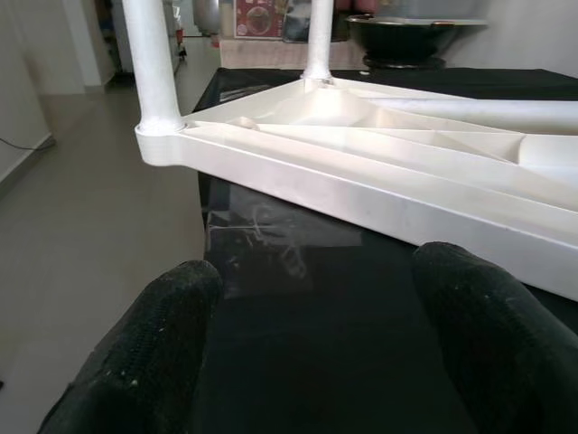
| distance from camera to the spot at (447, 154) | 329 mm |
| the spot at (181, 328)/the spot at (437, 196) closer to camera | the spot at (181, 328) |
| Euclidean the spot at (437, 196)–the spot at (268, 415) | 189 mm |
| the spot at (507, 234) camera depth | 212 mm |
